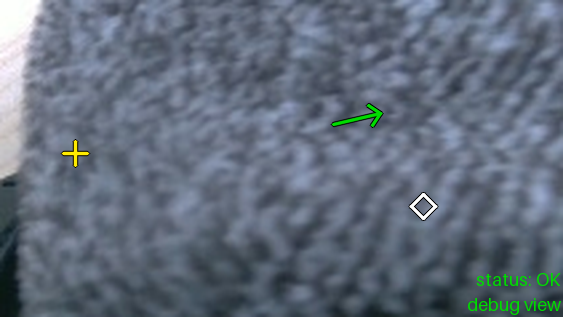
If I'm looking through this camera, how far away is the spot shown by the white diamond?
5.6 cm

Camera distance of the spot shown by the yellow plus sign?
6.2 cm

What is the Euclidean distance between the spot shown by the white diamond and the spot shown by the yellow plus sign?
3.7 cm

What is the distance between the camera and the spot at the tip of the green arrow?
6.2 cm

